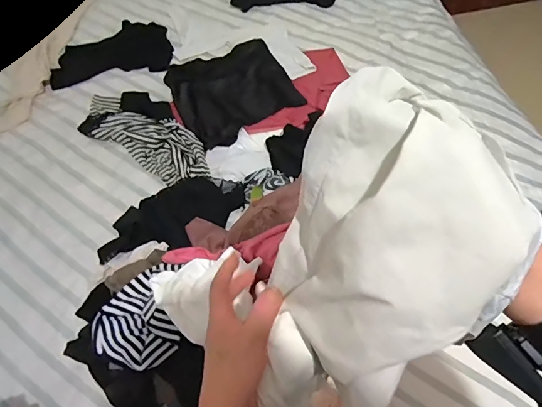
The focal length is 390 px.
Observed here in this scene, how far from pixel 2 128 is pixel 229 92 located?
66.8 centimetres

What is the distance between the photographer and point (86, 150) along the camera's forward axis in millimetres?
1077

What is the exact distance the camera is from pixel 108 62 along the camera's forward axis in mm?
1225

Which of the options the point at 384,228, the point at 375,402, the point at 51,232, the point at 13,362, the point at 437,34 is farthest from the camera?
the point at 437,34

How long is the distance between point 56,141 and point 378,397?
1.10 metres

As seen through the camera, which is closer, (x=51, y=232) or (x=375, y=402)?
(x=375, y=402)

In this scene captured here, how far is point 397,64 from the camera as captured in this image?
1.19 meters

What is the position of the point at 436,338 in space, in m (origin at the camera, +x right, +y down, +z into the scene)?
(0.117, 0.096, 0.274)

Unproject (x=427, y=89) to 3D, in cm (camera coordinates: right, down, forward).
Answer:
(46.3, -33.7, 114.3)

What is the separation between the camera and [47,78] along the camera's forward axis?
1.17 m

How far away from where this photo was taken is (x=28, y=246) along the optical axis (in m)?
0.94

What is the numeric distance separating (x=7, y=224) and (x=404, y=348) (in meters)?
1.02

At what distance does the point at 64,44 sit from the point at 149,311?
1005 mm

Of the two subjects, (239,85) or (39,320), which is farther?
(239,85)

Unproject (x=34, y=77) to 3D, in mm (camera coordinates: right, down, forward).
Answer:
(-723, -384, 1180)

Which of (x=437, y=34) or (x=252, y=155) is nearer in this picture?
(x=252, y=155)

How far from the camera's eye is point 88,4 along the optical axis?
134.3 centimetres

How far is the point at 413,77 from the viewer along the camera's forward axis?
115.9 cm

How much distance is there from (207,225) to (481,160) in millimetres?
722

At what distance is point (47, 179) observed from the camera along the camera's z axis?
1029 mm

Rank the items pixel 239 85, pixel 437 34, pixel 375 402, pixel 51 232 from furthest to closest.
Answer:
pixel 437 34 → pixel 239 85 → pixel 51 232 → pixel 375 402

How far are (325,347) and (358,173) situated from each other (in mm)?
157

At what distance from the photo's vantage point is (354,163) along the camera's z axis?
0.28 m
